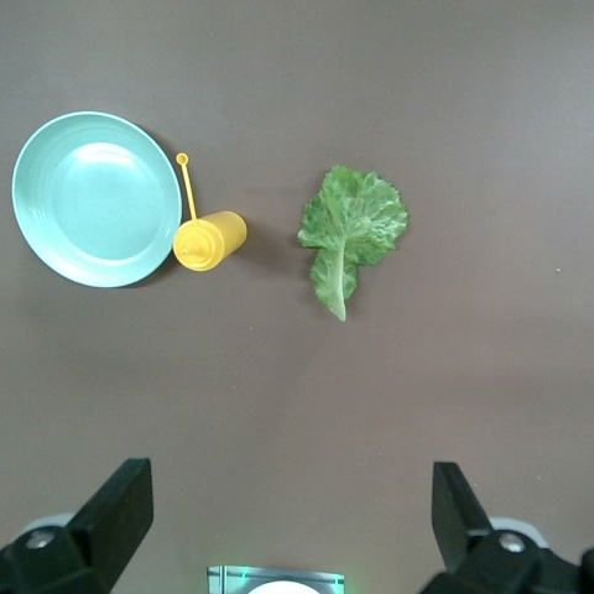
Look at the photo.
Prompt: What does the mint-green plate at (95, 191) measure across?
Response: 19.4 centimetres

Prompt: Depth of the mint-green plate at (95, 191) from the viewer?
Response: 56.5 centimetres

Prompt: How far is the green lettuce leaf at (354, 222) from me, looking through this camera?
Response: 55.2 centimetres

